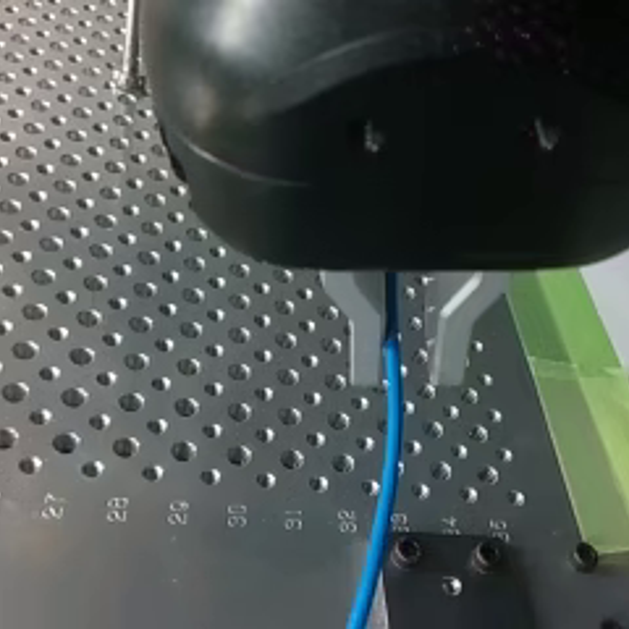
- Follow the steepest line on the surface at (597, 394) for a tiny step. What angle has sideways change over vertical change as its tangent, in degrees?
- 90°
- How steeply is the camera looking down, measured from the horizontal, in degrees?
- 44°
